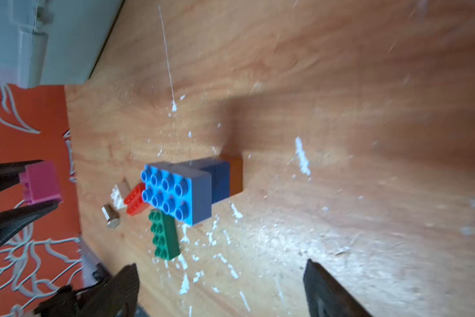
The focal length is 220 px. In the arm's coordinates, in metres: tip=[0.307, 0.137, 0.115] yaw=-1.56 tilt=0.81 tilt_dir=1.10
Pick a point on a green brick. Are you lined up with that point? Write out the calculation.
Green brick: pixel (164, 227)
Going straight down, the gripper lands at: (311, 211)
Offset right in the image ≈ -0.188 m
Offset up in the image ≈ -0.068 m
Image right, in the arm's axes = (cos(yaw), sin(yaw)) = (cos(-1.56), sin(-1.56)) = (0.011, -1.000)
Image up, in the arm's axes = (-sin(yaw), cos(yaw)) = (1.000, 0.011)
Move = offset right · image right + offset up · image up = -0.188 · (0.011, -1.000) + (-0.068) · (1.000, 0.011) = (-0.070, 0.187) m
Target = tip + move = (0.307, 0.137) + (-0.070, 0.187) = (0.237, 0.324) m
Length of the move = √((-0.070)² + 0.187²) = 0.200 m
Lined up (within 0.02 m)? 0.200 ≥ 0.02, so no
